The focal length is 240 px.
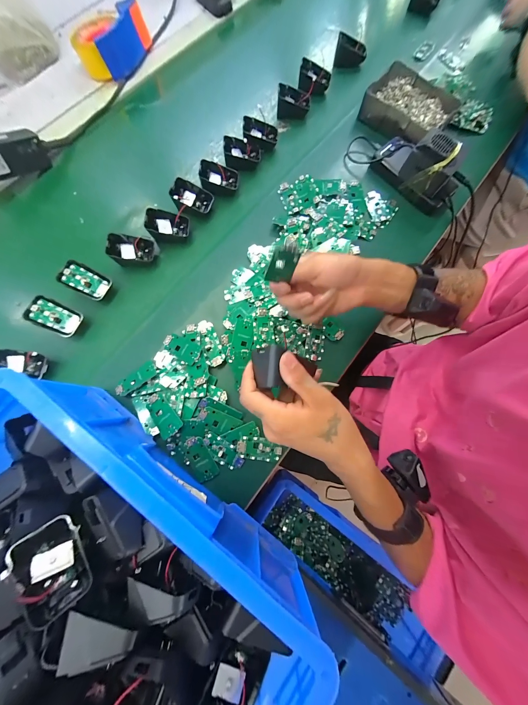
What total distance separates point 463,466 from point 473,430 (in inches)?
1.69

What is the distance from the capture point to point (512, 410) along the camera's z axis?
22.7 cm

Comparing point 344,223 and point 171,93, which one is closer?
point 344,223

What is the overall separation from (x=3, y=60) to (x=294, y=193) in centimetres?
71.0

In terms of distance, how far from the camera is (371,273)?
29.0 cm

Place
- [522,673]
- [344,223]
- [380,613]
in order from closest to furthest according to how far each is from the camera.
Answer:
[522,673] → [344,223] → [380,613]

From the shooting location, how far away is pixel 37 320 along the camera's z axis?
36.4 cm

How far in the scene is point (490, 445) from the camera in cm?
24.1

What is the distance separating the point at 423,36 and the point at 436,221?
0.621 meters

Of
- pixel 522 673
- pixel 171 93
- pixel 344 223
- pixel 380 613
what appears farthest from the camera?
pixel 171 93

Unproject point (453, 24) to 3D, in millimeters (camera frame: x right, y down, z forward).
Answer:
(504, -871, 645)

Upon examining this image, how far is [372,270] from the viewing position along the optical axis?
291mm

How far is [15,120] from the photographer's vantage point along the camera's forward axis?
0.529 metres

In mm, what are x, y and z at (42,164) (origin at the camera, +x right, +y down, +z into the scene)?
(-417, -354, 456)

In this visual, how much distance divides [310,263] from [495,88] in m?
0.767

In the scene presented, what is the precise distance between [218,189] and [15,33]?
552 millimetres

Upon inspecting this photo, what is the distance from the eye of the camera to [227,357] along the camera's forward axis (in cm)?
36.9

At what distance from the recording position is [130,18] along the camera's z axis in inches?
18.92

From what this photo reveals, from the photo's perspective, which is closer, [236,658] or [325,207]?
[236,658]

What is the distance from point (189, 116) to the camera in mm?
695

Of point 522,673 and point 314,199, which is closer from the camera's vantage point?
point 522,673

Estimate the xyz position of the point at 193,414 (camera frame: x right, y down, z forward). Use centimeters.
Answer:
(-9.9, 8.8, 34.4)

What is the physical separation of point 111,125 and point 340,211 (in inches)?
21.08
